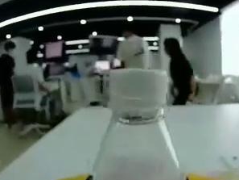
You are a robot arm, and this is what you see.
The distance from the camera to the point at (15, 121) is 2.59m.
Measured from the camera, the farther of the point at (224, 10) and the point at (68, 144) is the point at (224, 10).
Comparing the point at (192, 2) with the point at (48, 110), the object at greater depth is the point at (192, 2).
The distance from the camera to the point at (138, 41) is 2.47m.
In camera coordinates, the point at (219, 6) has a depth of 3.58m.
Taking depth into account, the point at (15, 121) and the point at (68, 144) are 2.79m apart.
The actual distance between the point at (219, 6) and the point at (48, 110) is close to 4.67m.
